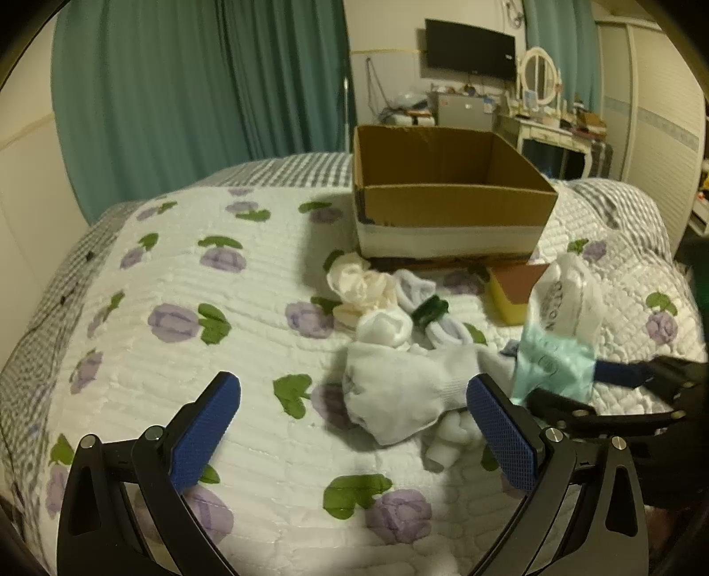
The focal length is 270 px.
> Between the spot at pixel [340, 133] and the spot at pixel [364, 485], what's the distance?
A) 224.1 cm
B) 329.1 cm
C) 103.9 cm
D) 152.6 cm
A)
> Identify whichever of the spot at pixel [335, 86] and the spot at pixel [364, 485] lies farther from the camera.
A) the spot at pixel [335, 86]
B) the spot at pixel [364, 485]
A)
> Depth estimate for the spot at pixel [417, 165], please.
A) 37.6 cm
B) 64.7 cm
A)
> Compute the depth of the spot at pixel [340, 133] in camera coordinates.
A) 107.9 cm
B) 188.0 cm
B)
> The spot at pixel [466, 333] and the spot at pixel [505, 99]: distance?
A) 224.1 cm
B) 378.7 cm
A)
